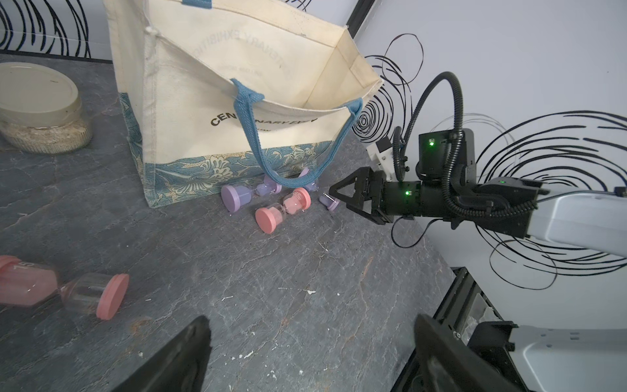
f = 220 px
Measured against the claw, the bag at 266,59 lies left.
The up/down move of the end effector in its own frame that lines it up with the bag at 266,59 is 0.117 m up.
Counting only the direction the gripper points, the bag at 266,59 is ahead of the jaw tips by 0.367 m.
